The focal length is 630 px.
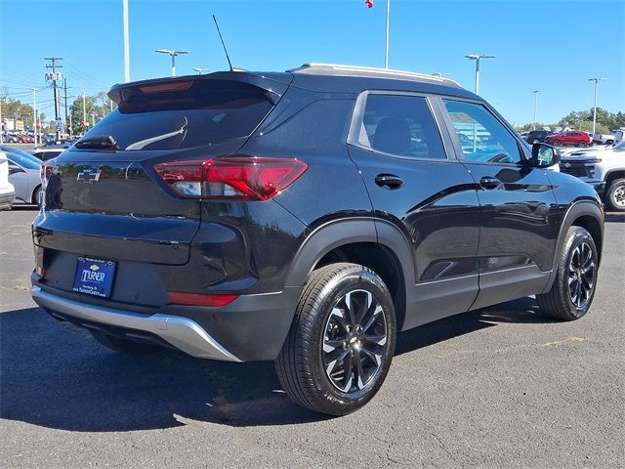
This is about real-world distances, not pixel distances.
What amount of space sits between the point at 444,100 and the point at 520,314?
94.5 inches

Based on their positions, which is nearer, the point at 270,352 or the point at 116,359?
the point at 270,352

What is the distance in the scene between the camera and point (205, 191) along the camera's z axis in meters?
3.04

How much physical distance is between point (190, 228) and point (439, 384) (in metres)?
1.96

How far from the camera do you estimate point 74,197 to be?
3561 millimetres

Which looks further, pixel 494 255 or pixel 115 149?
pixel 494 255

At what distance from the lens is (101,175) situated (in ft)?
11.2

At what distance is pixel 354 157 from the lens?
354cm

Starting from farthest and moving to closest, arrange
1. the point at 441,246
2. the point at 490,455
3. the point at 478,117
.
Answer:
the point at 478,117 → the point at 441,246 → the point at 490,455

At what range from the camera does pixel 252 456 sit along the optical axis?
3.07 meters

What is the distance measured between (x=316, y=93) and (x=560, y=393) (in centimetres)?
236

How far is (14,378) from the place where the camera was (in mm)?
4051

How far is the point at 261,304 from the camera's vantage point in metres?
3.06

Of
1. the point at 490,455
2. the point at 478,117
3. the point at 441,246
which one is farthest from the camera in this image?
the point at 478,117

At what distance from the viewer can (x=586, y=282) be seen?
5.64 m

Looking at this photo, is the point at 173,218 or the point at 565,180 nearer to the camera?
the point at 173,218

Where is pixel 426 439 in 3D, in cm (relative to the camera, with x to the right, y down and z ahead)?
(59, 106, 325)

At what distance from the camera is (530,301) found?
631 centimetres

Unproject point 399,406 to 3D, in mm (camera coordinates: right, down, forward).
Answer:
(509, 1004, 3652)

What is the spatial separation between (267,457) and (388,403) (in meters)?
0.94

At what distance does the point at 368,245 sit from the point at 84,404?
190 centimetres

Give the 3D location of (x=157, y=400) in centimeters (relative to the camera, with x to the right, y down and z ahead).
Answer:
(-92, 99, 374)

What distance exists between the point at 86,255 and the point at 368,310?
1.59 meters
